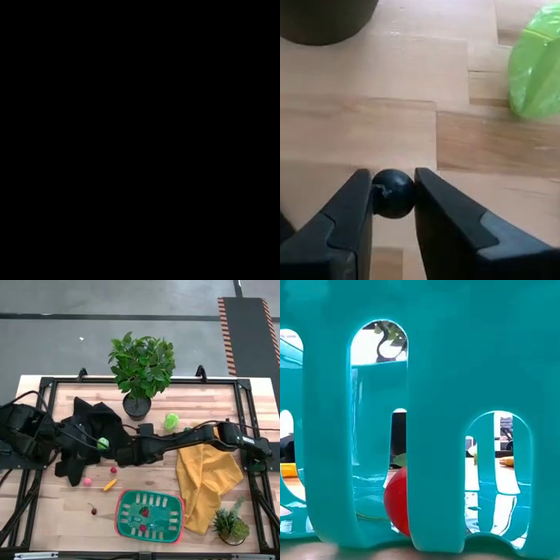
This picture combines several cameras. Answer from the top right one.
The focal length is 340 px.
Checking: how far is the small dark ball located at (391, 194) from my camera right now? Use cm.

10.3 cm

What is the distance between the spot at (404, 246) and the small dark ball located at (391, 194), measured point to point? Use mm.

93 mm

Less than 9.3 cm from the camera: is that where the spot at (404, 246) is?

no

